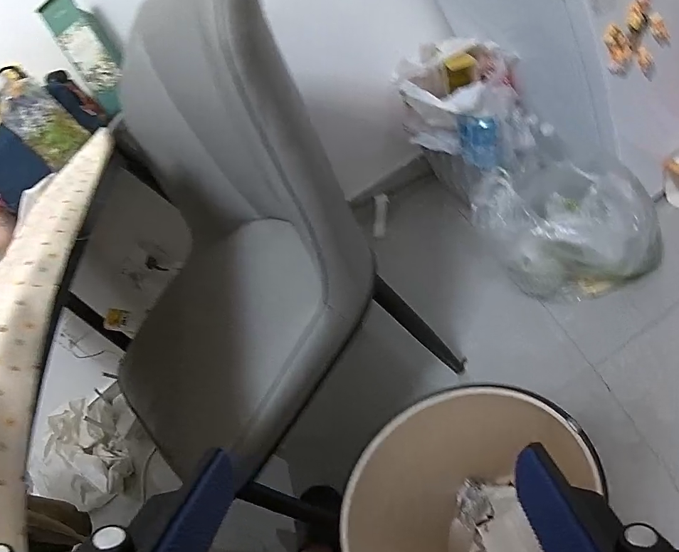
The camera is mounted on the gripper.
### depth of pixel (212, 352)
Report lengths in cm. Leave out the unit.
59.3

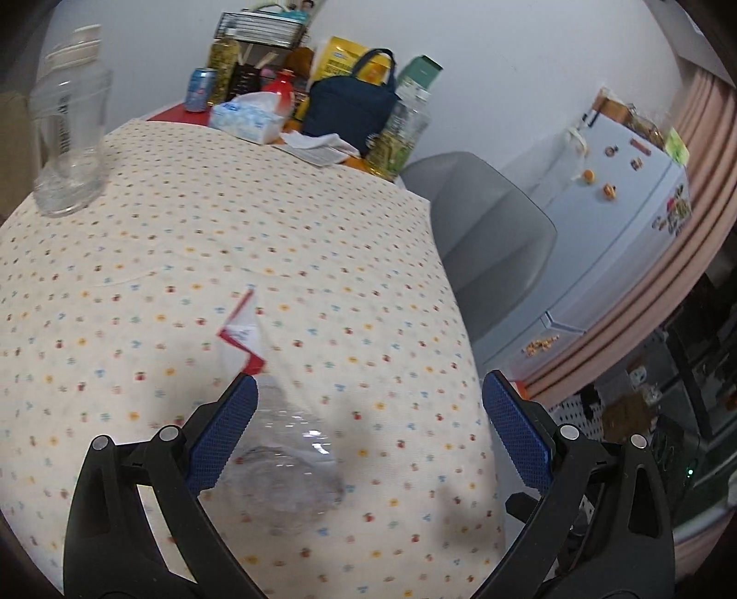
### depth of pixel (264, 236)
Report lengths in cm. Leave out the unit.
31.1

